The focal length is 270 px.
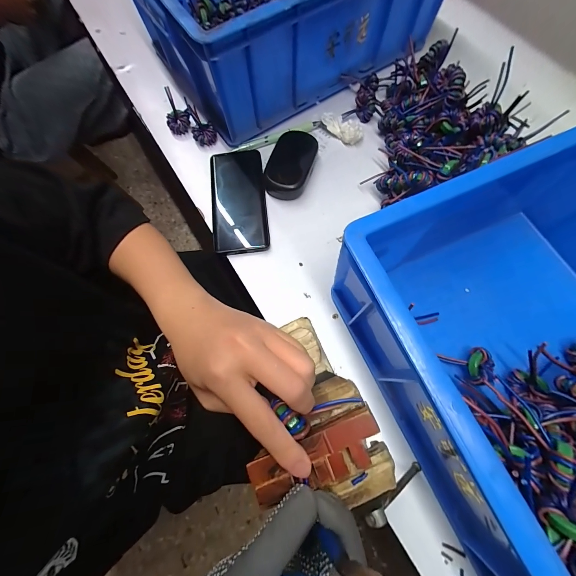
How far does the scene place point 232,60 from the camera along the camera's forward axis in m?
0.32

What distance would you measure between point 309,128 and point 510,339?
399 mm

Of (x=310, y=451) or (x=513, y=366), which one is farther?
(x=513, y=366)

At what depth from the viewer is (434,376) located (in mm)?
178

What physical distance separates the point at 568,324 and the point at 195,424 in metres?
0.50

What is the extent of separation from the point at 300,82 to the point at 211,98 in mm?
130

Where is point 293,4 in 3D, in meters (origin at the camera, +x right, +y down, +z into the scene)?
(0.006, -0.311, 0.296)

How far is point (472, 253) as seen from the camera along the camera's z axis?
344 millimetres

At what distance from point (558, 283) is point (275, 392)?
38.0 cm

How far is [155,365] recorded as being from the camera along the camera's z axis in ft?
1.22

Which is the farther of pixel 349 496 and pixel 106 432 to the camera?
pixel 106 432

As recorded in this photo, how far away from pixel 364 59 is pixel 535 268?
403mm

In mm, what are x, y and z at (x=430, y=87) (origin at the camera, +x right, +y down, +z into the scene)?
(191, -268, 363)

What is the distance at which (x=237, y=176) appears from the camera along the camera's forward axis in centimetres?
39.9

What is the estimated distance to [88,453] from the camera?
271 millimetres

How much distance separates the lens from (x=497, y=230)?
351 mm

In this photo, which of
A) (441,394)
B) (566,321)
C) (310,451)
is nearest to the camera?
(441,394)

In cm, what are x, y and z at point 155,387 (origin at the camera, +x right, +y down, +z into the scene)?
(-16.8, 12.6, 34.3)

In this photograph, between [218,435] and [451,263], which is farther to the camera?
[218,435]

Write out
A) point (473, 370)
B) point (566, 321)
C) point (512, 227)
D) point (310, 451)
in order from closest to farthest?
point (310, 451) → point (473, 370) → point (566, 321) → point (512, 227)

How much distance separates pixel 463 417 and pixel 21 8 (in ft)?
3.28

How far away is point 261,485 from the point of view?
7.63 inches

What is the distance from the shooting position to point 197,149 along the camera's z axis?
436 millimetres
